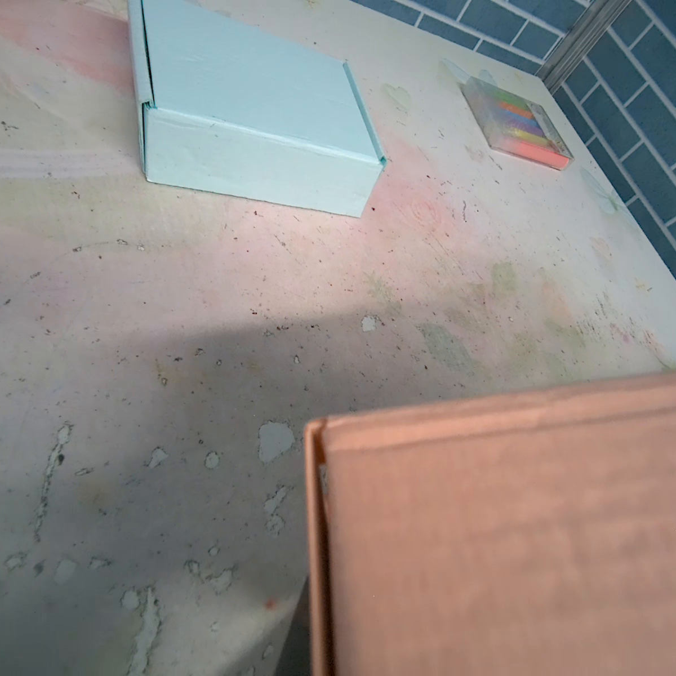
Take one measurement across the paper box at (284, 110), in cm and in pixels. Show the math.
Physical size ≈ 15.3 cm
Opposite edges: (135, 85), (372, 126)
Size in the image = sqrt((372 - 135)^2 + (126 - 85)^2) = 241 px
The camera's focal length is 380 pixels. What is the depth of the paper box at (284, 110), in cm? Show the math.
Distance = focal length * physical size / size in the image = 380 * 15.3 / 241 = 24.1 cm
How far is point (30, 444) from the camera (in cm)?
15.3
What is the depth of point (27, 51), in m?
0.23
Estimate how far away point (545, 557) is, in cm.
5.1
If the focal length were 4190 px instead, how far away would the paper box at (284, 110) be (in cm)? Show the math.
Distance = focal length * physical size / size in the image = 4190 * 15.3 / 241 = 266.0 cm
